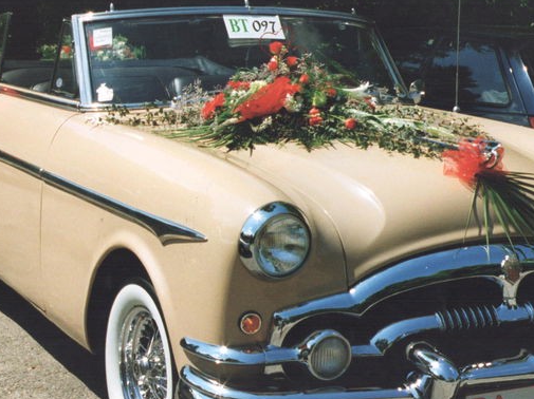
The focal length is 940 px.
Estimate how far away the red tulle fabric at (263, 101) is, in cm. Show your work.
Edges: (240, 120), (292, 82)
Actual size ≈ 24.9 cm
Size in the image = √((292 − 240)² + (120 − 82)²) = 64 px
Depth = focal length × actual size ÷ size in the image = 940 × 24.9 ÷ 64 = 365.7 cm
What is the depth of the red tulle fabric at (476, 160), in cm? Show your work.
Edges: (441, 158), (502, 158)
Actual size ≈ 21.1 cm
Size in the image = 502 − 441 = 61 px
Depth = focal length × actual size ÷ size in the image = 940 × 21.1 ÷ 61 = 325.1 cm
